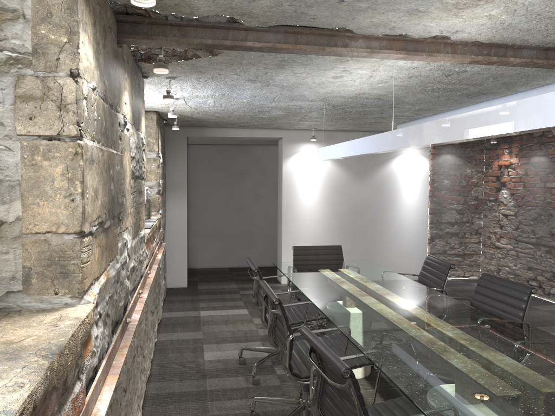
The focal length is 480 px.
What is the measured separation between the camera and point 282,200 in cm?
663

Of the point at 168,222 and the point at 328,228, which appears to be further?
the point at 328,228

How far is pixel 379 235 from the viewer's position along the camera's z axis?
6918 mm

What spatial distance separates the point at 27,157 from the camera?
52.9 inches

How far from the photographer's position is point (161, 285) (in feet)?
16.2

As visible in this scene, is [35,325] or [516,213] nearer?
[35,325]

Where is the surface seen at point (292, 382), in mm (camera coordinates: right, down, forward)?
(107, 1251, 3451)

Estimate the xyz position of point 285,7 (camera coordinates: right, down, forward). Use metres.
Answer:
(0.03, -0.81, 1.96)

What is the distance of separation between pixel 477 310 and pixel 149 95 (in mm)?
2990

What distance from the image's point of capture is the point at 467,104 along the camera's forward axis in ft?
14.3

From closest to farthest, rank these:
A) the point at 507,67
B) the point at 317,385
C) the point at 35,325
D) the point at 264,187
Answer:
the point at 35,325, the point at 317,385, the point at 507,67, the point at 264,187

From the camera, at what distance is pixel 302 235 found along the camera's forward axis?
22.0ft

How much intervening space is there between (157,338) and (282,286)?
2.49 metres

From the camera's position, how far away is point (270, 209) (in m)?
8.00

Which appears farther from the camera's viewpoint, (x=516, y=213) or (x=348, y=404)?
(x=516, y=213)

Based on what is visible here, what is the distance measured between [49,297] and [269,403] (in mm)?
1838

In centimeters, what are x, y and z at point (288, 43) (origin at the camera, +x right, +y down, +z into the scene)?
(5, -78, 227)

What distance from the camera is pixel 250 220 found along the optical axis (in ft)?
26.1

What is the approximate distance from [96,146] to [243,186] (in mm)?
6325

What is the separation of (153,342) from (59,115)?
2933 mm

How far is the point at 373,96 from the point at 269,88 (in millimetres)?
922

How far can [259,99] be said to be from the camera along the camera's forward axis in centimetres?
421

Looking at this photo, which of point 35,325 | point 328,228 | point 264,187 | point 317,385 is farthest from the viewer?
point 264,187
